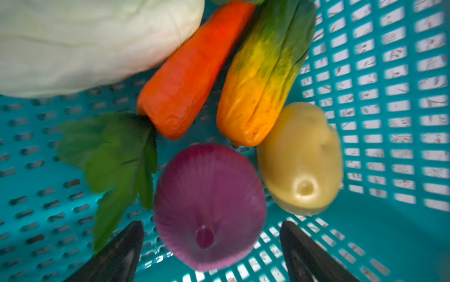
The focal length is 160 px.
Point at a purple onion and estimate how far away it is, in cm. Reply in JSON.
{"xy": [210, 210], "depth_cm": 8.5}
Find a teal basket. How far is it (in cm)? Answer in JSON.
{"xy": [374, 74], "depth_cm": 10.9}
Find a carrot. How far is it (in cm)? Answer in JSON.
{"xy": [175, 92], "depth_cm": 9.5}
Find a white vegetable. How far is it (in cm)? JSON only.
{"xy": [72, 46], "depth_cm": 7.5}
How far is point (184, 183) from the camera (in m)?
0.091
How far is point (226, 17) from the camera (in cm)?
10.6
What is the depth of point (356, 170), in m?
0.133
